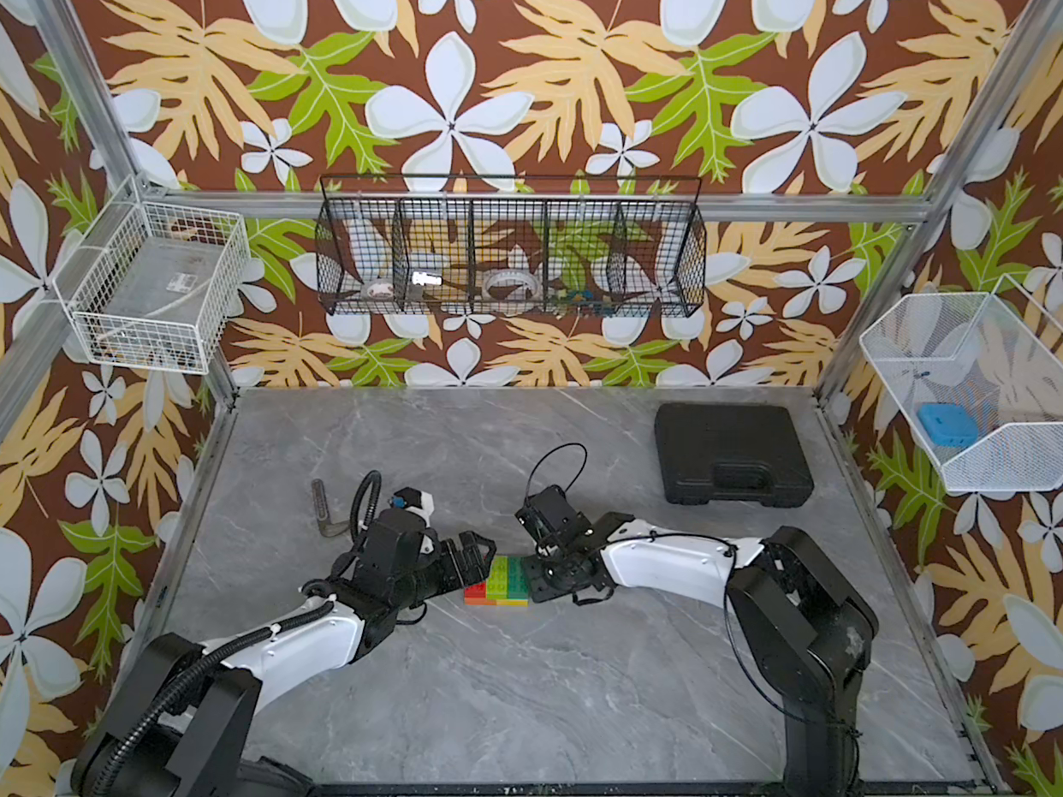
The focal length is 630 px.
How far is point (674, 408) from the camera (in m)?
1.130
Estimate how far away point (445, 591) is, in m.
0.809
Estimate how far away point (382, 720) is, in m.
0.850
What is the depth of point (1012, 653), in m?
0.817
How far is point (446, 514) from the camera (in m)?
1.052
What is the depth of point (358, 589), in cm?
71.3
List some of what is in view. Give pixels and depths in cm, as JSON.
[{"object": "blue object in basket", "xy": [949, 425], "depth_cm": 81.8}, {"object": "black plastic tool case", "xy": [705, 460], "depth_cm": 106.8}]
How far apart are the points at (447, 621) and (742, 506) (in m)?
0.536
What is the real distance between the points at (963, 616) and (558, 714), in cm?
60.4
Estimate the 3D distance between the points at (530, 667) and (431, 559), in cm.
25.4
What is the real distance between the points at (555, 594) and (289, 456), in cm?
55.7
